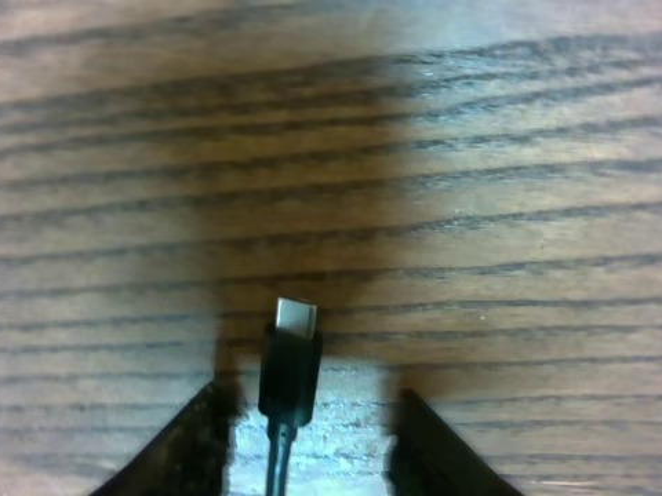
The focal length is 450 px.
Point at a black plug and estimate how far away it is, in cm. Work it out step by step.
Position in the image: (293, 345)
Endpoints: (260, 394), (313, 401)
Size in the image = sqrt((313 - 260)^2 + (401 - 394)^2) = 53 px
Physical size ≈ 1.1 cm
Depth = focal length * physical size / size in the image = 450 * 1.1 / 53 = 9.3 cm
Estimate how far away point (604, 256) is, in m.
0.089
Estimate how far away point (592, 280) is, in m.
0.090
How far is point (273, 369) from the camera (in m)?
0.091
